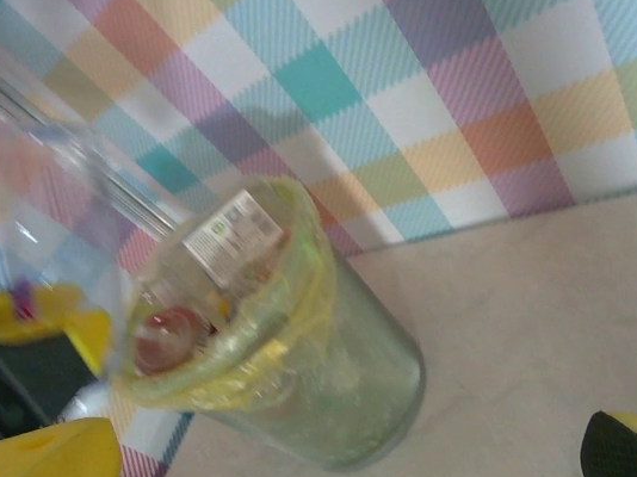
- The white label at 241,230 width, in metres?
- Close to 0.059 metres.
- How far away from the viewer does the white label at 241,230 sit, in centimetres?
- Its depth is about 48.8 centimetres.
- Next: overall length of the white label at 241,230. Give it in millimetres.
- Approximately 85 millimetres.
